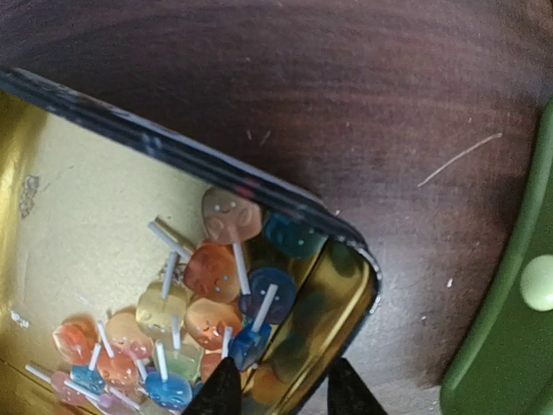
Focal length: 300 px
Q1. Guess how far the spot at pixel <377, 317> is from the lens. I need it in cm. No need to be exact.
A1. Roughly 13 cm from the viewpoint.

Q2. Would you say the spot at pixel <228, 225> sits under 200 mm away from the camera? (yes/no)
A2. yes

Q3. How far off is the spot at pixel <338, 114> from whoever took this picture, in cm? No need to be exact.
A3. About 11 cm.

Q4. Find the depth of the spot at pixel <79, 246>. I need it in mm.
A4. The depth is 106 mm.

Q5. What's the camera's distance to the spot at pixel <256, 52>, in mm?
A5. Approximately 100 mm.

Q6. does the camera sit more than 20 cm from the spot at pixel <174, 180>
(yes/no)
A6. no

